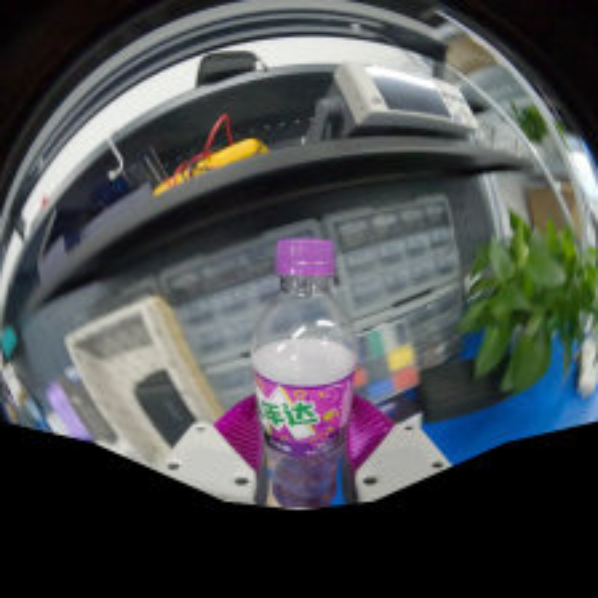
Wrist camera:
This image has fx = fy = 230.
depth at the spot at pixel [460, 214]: 55.8 cm
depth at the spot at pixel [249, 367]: 39.8 cm
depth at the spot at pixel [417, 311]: 42.1 cm
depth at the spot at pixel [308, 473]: 11.9 cm
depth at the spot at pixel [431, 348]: 44.6 cm
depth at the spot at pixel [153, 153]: 30.0 cm
